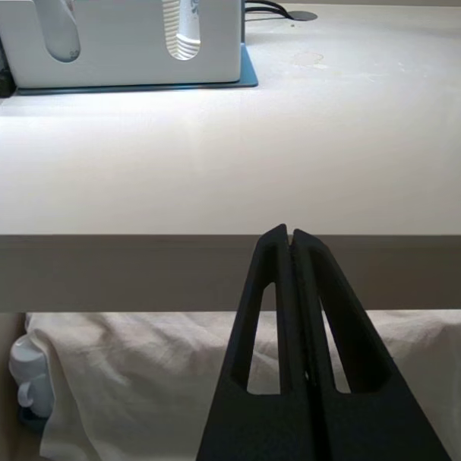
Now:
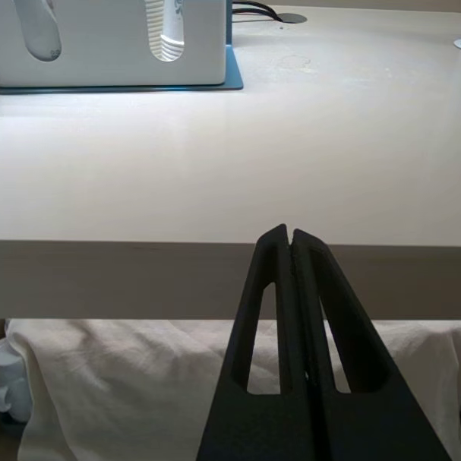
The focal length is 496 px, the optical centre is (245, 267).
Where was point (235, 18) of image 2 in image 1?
[247, 17]
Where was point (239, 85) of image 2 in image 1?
[254, 82]
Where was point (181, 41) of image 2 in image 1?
[197, 40]
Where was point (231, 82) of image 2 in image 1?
[246, 79]
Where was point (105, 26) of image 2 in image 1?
[123, 27]
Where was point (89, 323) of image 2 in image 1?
[108, 319]
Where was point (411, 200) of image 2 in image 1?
[428, 191]
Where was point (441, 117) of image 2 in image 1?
[454, 110]
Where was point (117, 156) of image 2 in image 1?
[138, 153]
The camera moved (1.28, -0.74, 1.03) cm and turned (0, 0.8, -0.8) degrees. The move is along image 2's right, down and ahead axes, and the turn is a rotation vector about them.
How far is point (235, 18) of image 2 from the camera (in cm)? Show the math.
Match in image 1: (247, 17)
Lens distortion: small
Corrected for the turn = (247, 17) rotated by (0, -0.8, 0.8) degrees = (244, 17)
Parallax in x = 244 − 235 = 9 px, too small to triangulate
Depth by eye ≈ 83.0 cm
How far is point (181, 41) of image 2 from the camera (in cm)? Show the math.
Match in image 1: (197, 40)
Lens distortion: small
Corrected for the turn = (197, 40) rotated by (0, -0.8, 0.8) degrees = (193, 39)
Parallax in x = 193 − 181 = 12 px
Pixels from centre = 193 − 245 = -52 px
Depth = (focal length × move right − pixels from centre × move ahead) / parallax = (496 × 1.28 − (-52) × 1.03) / 12 = (634.88 − (-53.56)) / 12 = 688.44 / 12 = 57.4 cm
